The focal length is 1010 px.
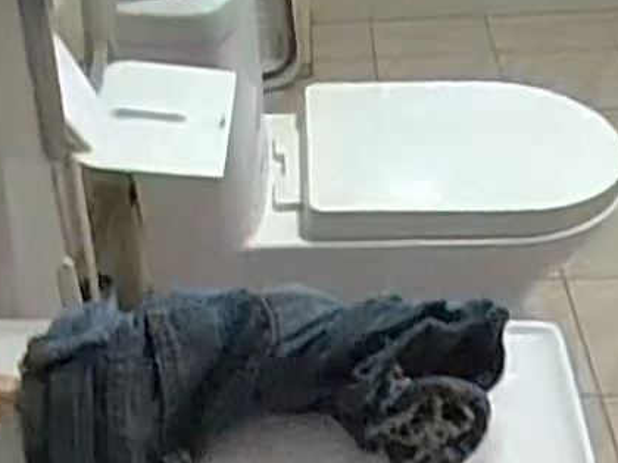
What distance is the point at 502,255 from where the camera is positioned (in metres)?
1.38

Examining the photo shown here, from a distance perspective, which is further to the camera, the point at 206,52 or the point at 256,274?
the point at 256,274

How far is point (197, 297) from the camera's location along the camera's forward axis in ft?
1.83

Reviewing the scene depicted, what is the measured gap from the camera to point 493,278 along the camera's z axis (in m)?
1.42

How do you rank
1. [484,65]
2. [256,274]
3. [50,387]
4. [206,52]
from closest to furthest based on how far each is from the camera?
[50,387], [206,52], [256,274], [484,65]

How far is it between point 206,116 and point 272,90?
1566mm

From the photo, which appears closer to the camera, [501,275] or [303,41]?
[501,275]

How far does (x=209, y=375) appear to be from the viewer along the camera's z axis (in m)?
0.53

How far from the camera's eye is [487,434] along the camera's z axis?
21.85 inches

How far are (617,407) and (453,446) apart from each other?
114.0 centimetres

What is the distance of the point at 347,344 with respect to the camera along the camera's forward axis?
540 millimetres

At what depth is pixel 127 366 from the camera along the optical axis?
0.53 metres

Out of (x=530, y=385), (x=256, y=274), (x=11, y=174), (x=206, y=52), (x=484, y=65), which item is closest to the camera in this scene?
(x=530, y=385)

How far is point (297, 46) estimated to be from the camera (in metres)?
2.53

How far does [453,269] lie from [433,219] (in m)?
0.10

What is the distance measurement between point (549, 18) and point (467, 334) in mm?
1933

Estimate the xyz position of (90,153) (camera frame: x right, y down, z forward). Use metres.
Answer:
(-0.183, -0.066, 0.836)

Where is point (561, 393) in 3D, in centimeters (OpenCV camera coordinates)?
(14.9, 9.7, 61.8)

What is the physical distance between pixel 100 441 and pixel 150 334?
0.06 m

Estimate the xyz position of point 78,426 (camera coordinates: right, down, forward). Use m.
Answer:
(-0.123, 0.105, 0.527)

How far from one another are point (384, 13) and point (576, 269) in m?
1.24

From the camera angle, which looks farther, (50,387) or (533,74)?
(533,74)

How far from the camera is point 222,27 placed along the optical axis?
1.25m
